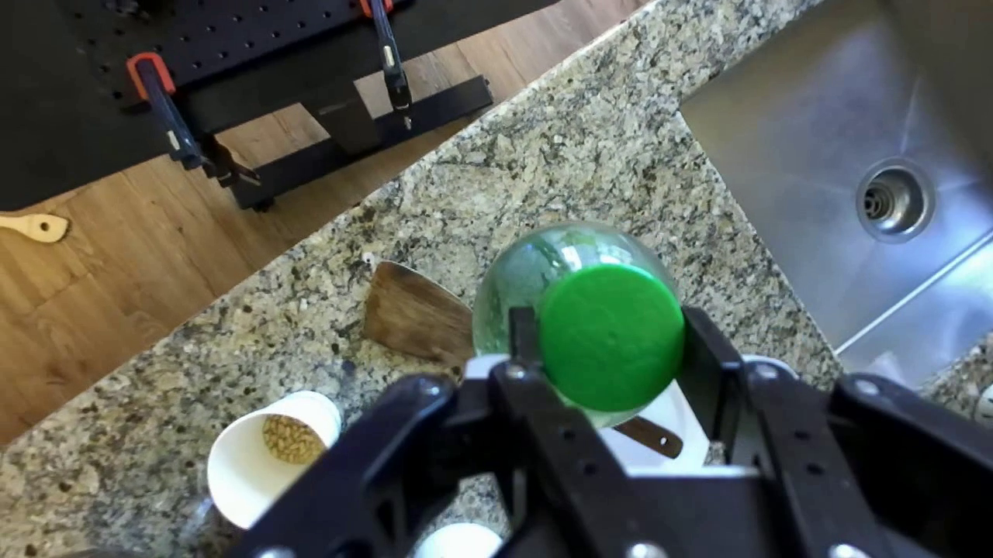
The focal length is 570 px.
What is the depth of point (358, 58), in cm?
53.8
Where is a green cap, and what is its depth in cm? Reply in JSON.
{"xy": [608, 312], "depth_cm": 16.1}
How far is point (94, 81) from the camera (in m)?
0.529
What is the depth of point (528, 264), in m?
0.189
